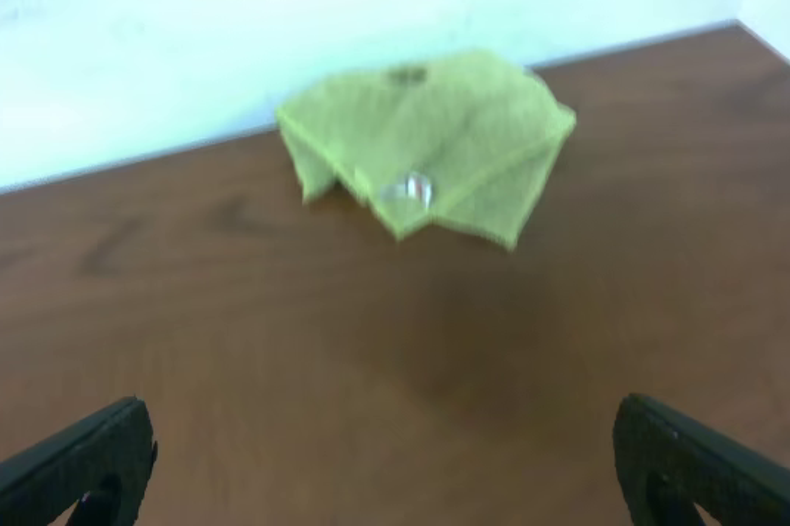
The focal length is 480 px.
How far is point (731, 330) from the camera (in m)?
0.262
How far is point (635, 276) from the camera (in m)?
0.284
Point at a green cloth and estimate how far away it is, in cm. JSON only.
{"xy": [423, 143], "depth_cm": 30.2}
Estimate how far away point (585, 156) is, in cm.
33.8
